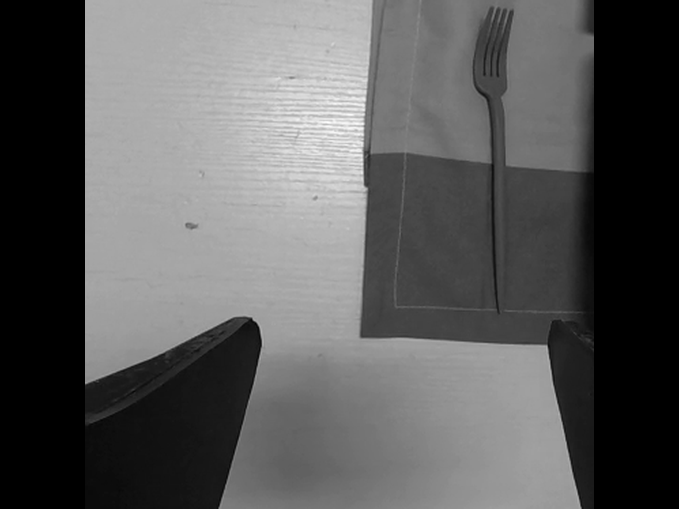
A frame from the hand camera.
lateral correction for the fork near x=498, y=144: right
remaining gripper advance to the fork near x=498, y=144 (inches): 7
